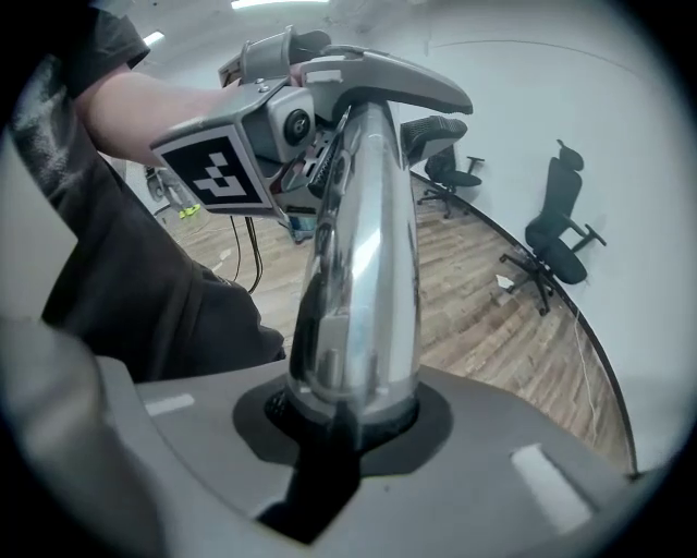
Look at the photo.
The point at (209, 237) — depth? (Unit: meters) It's roughly 1.60 m from the lens.
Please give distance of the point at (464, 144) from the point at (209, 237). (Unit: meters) Close to 3.31 m.
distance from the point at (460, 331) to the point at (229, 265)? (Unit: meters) Approximately 1.86 m.
